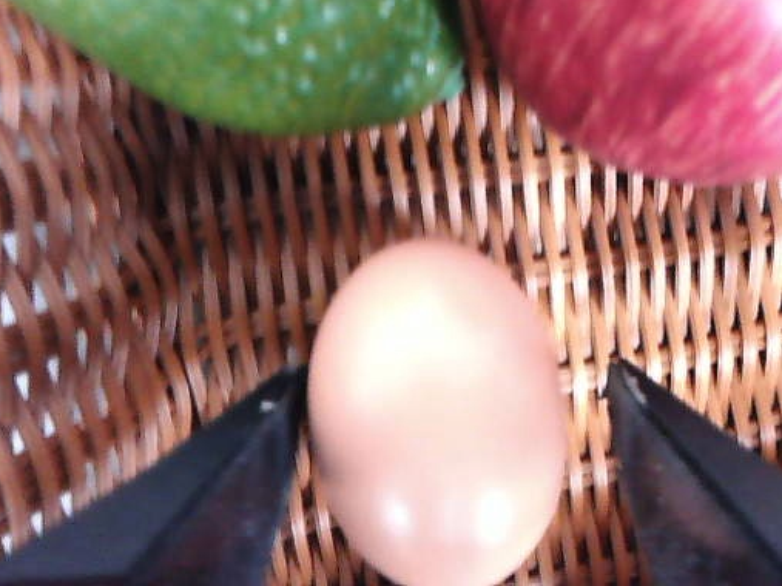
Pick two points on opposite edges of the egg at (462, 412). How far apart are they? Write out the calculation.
Actual size ≈ 4.2 cm
Edge pixels: (309, 412), (566, 412)
Size in pixels = 566 − 309 = 257 px
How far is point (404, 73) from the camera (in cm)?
10.3
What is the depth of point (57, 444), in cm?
11.3
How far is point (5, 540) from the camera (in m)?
0.103
